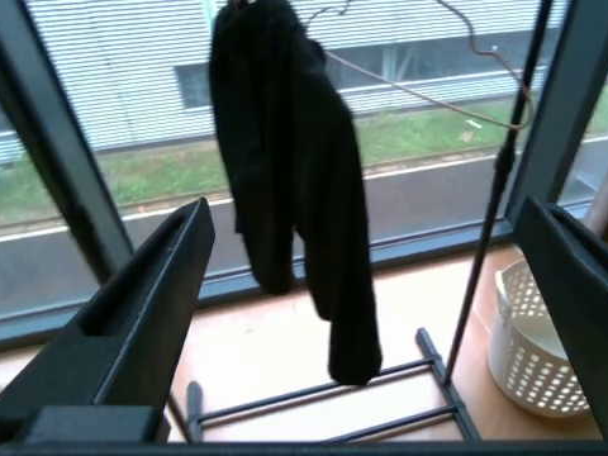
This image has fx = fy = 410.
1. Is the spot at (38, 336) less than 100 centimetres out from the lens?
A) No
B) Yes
A
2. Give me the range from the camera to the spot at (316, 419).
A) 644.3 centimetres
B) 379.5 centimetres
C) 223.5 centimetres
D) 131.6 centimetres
D
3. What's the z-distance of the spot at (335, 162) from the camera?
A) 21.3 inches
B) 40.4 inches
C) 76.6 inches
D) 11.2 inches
A
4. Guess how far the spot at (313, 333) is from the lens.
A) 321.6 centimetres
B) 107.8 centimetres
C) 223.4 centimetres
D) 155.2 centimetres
D
